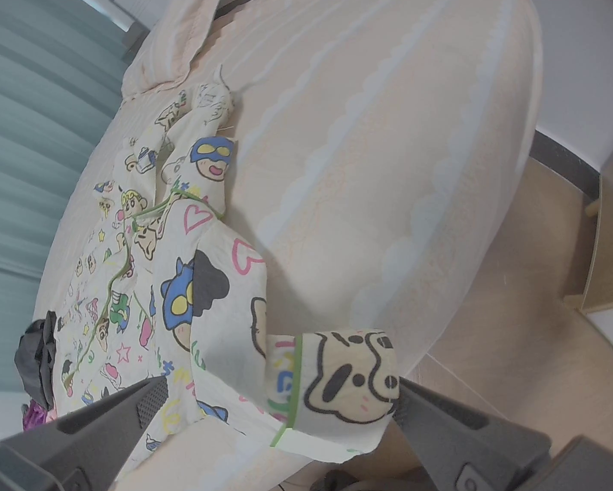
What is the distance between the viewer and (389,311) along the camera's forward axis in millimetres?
113

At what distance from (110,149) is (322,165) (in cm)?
76.2

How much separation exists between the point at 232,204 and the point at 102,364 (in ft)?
0.878

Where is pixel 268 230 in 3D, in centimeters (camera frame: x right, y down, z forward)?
(-2.6, -1.1, 14.9)

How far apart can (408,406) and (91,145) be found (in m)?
1.778

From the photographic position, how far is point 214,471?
0.099 m

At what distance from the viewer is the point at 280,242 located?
5.62 inches

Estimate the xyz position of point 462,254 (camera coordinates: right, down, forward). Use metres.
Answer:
(0.091, 0.003, 0.118)

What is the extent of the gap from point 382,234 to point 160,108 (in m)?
0.514

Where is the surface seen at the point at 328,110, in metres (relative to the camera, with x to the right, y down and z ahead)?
(0.021, -0.109, 0.169)

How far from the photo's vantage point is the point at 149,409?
5.8 cm

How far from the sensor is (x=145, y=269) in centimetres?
17.4

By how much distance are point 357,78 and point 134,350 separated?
1.071 ft

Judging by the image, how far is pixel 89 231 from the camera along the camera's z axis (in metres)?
0.351

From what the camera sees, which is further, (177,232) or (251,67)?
(251,67)

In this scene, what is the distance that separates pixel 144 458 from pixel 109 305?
186 mm

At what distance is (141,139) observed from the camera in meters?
0.235

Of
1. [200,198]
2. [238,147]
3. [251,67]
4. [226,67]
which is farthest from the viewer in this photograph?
[226,67]

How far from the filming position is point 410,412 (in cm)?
6.6

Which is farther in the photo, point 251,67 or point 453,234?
point 251,67

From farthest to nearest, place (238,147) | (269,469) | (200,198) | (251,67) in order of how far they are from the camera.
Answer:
(251,67)
(238,147)
(200,198)
(269,469)

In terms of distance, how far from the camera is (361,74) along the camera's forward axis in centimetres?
17.3
